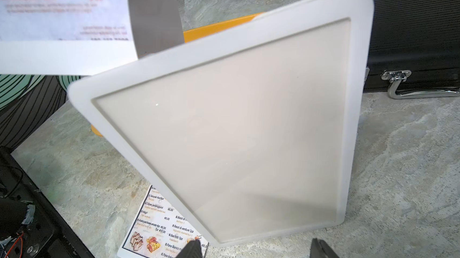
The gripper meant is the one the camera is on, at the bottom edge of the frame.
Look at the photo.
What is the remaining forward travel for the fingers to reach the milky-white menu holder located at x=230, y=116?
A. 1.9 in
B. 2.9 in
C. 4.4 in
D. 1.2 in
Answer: A.
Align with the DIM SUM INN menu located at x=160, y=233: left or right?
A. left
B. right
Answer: A.
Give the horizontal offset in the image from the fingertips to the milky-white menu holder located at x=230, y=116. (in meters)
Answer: left: 0.014 m
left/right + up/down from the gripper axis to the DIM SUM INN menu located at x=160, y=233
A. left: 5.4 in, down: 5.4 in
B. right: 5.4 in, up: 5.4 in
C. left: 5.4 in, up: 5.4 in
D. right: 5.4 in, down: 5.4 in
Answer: A.
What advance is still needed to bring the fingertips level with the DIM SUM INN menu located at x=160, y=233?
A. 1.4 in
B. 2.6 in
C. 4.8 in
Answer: C.
